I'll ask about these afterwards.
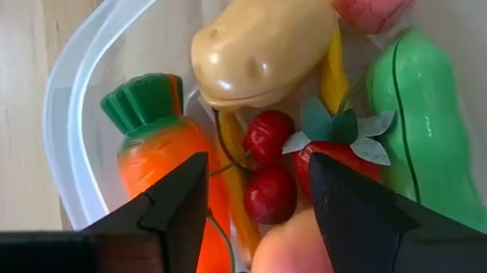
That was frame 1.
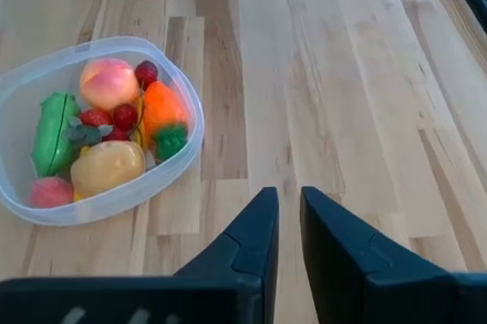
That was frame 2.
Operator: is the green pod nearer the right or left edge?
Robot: Left.
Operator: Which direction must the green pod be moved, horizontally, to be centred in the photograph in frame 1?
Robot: Left.
